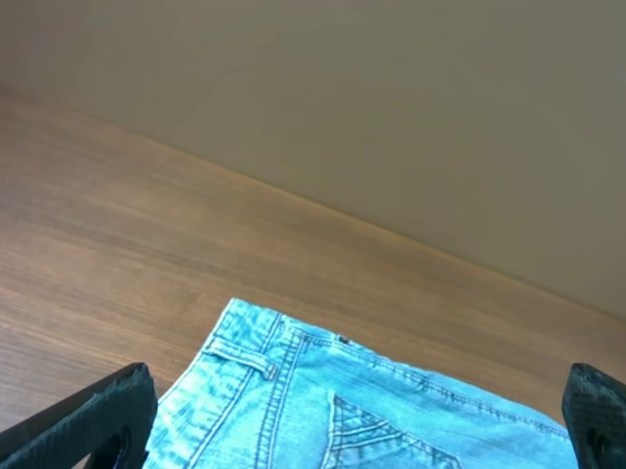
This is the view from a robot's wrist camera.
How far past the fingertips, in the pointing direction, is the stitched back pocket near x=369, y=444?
130 millimetres
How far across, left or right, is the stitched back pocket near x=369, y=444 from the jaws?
5 millimetres to the right
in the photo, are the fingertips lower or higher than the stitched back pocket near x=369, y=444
Higher
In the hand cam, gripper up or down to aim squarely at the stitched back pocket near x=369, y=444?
Down
